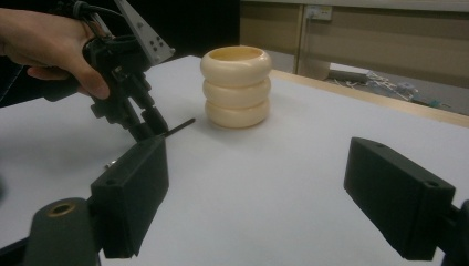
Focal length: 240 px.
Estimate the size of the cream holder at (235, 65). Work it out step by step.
True size ~ 9.4 cm
Opposite edges: (204, 87), (270, 87)
Apparent size = 270 - 204 = 66 px
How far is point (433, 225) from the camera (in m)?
0.07
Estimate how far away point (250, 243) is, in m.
0.21
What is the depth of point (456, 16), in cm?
116.7
